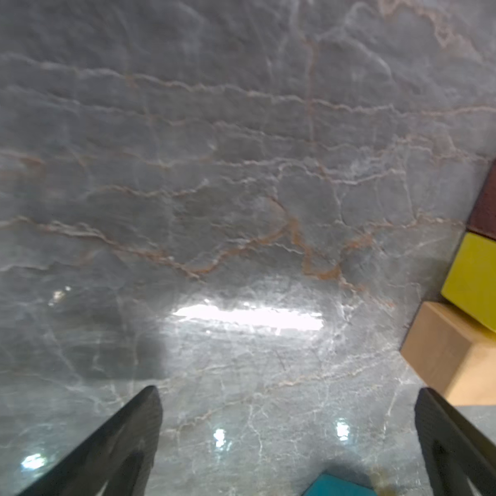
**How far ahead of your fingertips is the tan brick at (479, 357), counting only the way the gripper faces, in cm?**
1.4 centimetres

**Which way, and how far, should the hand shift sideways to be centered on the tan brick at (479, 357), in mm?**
right by 74 millimetres

